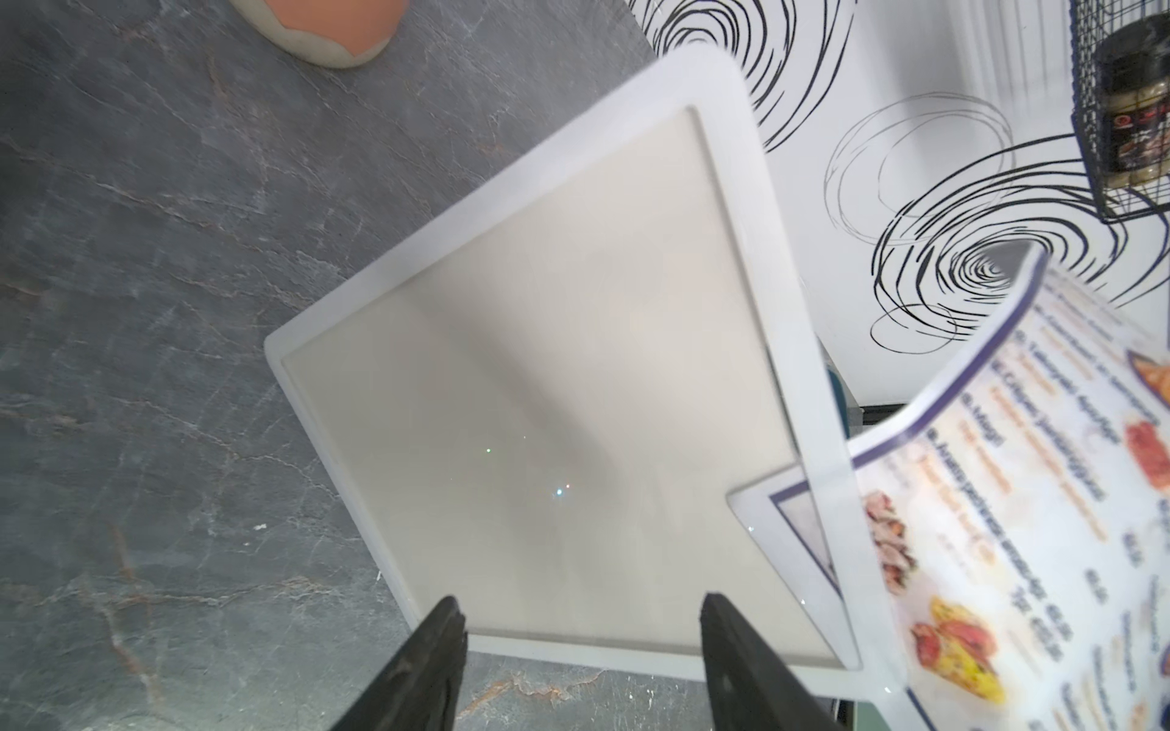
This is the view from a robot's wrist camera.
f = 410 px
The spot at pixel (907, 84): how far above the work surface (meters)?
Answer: approximately 0.193 m
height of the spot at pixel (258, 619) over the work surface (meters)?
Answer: approximately 0.000 m
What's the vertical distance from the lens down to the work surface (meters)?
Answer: approximately 0.244 m
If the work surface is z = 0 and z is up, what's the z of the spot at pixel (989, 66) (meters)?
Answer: approximately 0.257 m
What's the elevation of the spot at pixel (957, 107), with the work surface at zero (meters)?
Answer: approximately 0.227 m
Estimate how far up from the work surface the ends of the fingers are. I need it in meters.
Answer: approximately 0.167 m
